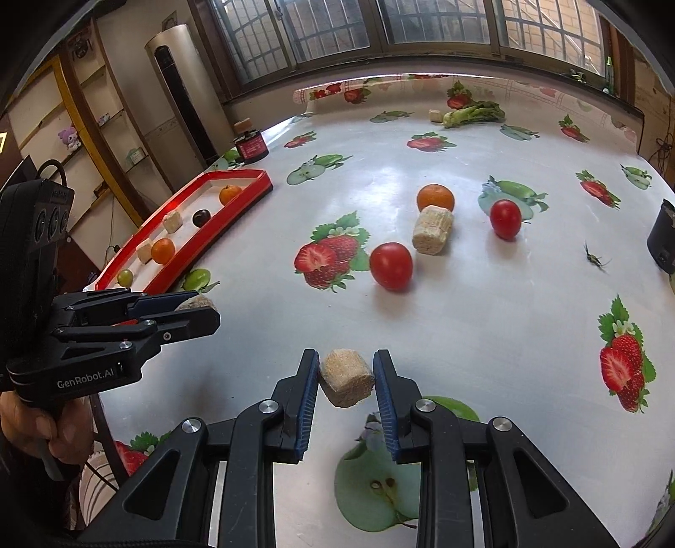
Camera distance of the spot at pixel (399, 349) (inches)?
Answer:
Roughly 6.3 in
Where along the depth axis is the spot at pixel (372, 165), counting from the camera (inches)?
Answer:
Roughly 12.4 in
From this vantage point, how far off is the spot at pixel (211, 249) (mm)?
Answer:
Roughly 286 mm
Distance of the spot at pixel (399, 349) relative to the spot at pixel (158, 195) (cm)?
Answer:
Roughly 235.3 cm
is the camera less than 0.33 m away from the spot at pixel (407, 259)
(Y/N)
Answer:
Y
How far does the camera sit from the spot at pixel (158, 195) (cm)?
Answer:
Roughly 166.6 cm
